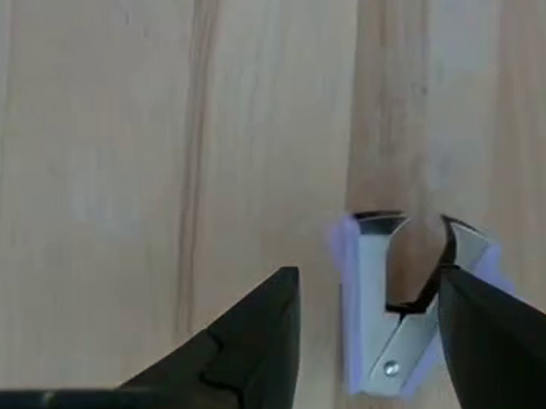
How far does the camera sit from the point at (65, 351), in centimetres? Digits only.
14.0
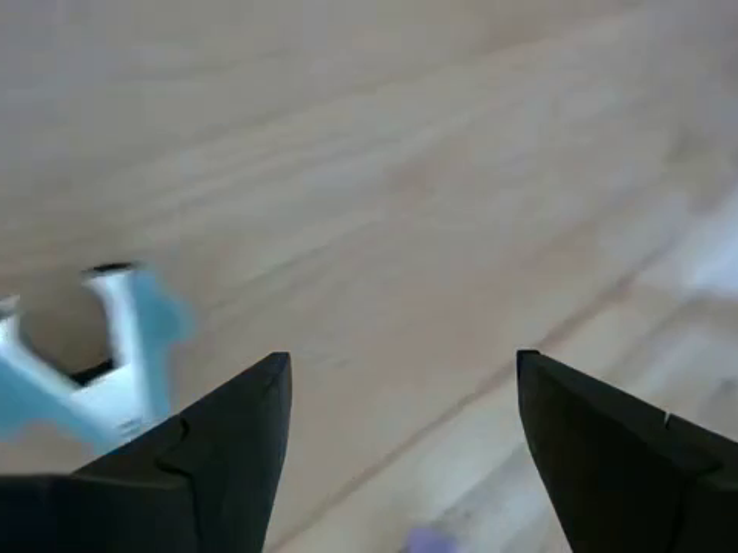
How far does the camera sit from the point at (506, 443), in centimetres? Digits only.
24.9
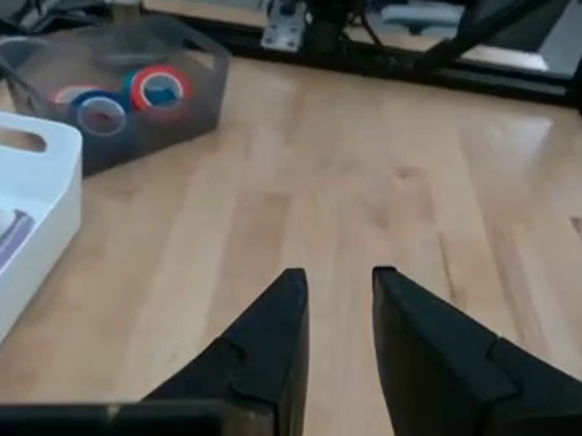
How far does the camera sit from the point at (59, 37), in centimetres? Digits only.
60.2
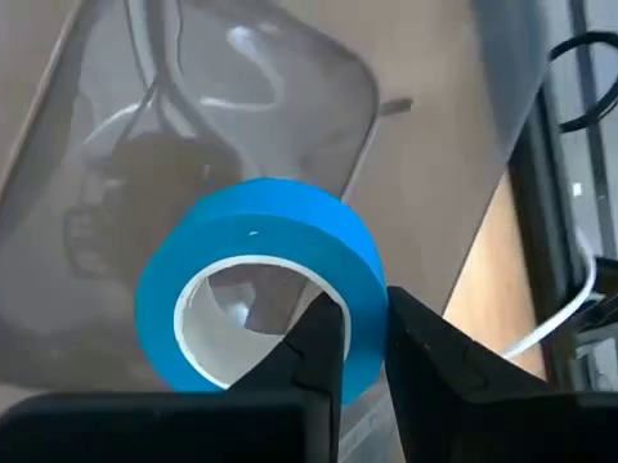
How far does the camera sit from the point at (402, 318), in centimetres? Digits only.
8.5
